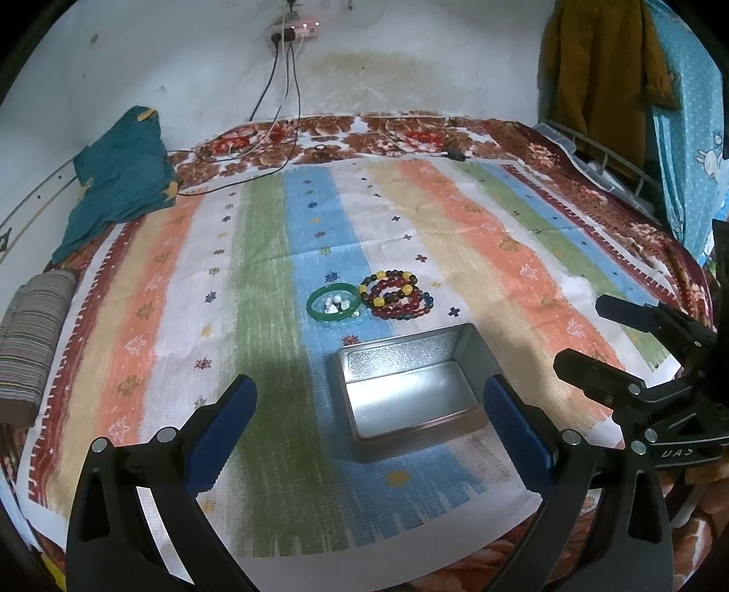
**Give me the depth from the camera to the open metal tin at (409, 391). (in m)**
About 0.282 meters

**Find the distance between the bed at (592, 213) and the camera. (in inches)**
About 25.7 inches

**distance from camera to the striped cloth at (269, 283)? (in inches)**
About 15.5 inches

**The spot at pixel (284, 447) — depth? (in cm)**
About 23.1 centimeters

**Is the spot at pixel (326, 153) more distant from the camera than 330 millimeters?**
Yes

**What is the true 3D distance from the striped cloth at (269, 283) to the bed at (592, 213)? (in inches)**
About 36.8 inches

